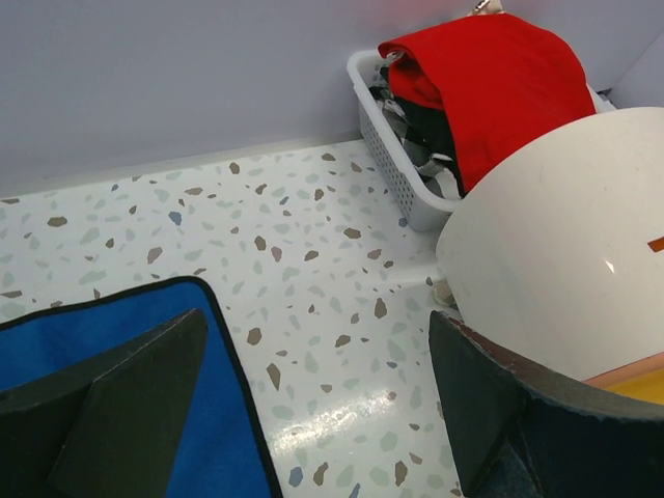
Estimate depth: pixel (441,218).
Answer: 17.4 inches
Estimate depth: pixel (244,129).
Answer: 21.3 inches
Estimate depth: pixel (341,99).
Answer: 22.2 inches
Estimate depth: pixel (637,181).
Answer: 10.3 inches
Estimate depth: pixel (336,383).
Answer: 15.8 inches
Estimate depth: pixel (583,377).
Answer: 9.9 inches
